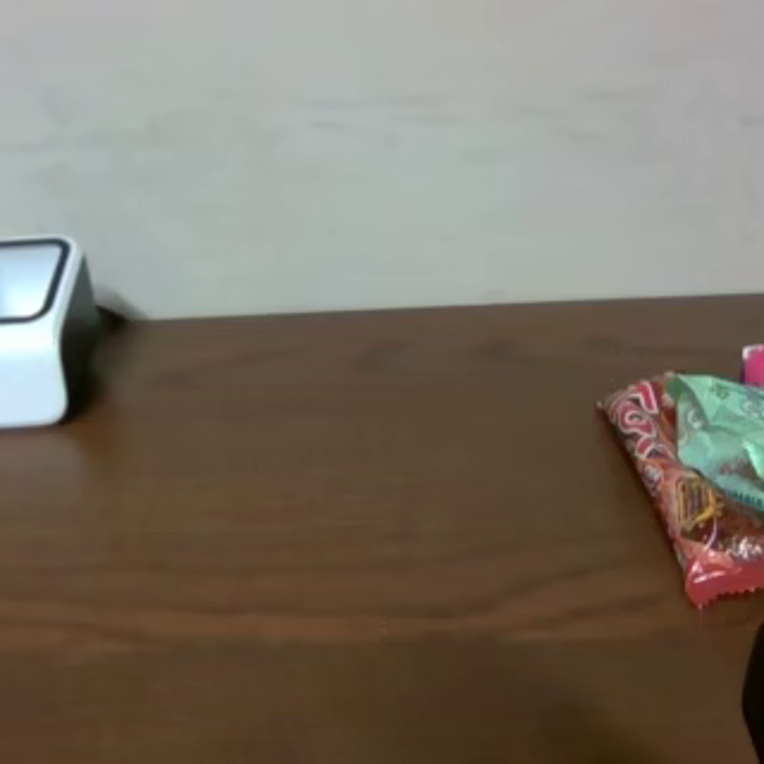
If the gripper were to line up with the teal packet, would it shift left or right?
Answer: right
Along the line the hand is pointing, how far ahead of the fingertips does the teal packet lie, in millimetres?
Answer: 242 mm
